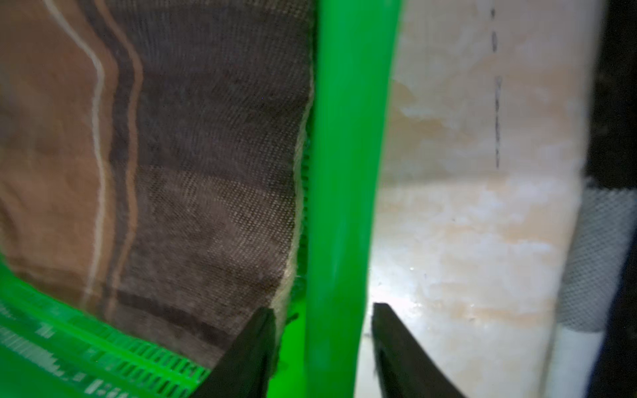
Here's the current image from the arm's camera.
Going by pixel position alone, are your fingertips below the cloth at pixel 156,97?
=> Yes
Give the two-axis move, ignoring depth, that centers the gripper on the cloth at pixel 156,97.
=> Left by 87mm / up by 80mm
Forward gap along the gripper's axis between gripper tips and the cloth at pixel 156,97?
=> 66mm
